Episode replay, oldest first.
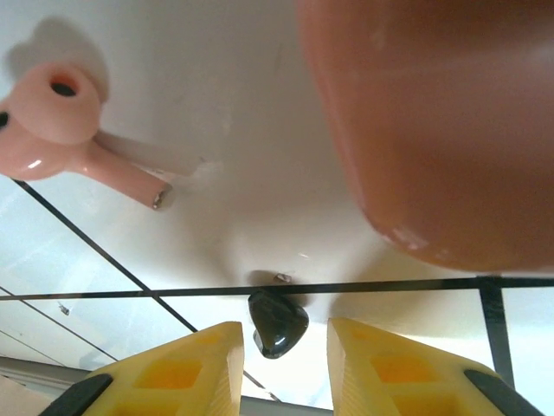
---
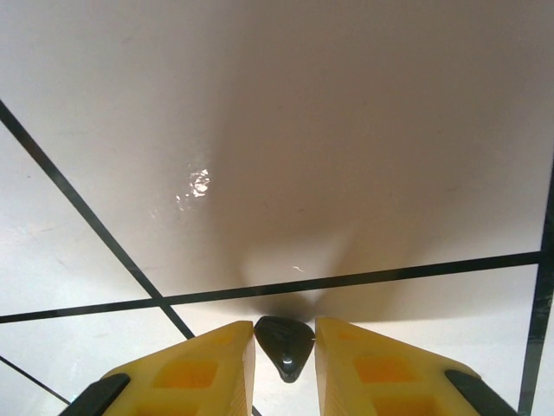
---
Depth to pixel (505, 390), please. about 0.108m
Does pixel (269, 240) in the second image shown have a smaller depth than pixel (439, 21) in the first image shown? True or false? false
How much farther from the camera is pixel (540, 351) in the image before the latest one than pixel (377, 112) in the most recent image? 0.022m
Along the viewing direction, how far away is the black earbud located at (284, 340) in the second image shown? about 0.091m
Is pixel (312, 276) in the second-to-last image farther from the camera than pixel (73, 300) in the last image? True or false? false
